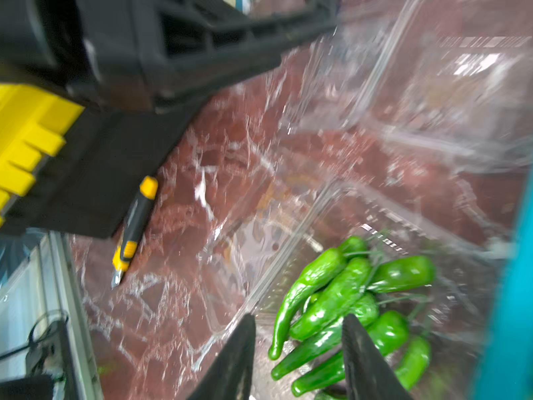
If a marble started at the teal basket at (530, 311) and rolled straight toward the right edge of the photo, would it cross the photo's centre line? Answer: no
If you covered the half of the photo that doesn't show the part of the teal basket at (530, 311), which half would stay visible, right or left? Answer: right
